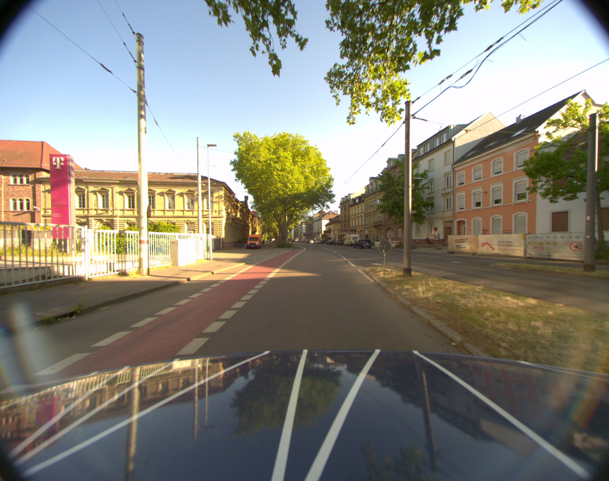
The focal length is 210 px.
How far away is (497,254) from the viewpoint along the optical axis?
18.4m

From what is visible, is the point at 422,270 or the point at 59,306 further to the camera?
the point at 422,270

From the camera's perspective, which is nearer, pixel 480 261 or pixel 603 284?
pixel 603 284

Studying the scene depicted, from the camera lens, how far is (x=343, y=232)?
72.4 metres

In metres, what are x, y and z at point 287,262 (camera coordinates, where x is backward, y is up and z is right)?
(-15.66, -1.45, -1.34)

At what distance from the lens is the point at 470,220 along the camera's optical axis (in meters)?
27.5

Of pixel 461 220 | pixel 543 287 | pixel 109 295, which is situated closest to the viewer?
pixel 109 295

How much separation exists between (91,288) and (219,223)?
2686 cm

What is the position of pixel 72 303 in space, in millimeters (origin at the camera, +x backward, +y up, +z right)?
(-5775, -1631, -6305)

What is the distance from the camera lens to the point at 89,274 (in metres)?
8.29

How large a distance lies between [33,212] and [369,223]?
198ft

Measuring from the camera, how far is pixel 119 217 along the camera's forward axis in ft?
102

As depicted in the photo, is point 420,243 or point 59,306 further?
point 420,243

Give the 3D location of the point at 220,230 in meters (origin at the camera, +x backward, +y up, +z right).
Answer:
(-33.15, 1.89, -13.18)

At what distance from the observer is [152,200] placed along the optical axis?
34.7m

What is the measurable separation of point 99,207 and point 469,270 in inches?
1718

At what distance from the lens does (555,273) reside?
9.39 metres

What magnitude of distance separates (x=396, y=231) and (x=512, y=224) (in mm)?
21371

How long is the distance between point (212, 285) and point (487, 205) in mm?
30798

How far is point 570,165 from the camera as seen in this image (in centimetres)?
1475

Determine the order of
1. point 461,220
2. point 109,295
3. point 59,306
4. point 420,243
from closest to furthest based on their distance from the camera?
point 59,306
point 109,295
point 461,220
point 420,243

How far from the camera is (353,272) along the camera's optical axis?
10.9 m

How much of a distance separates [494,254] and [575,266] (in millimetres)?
5549
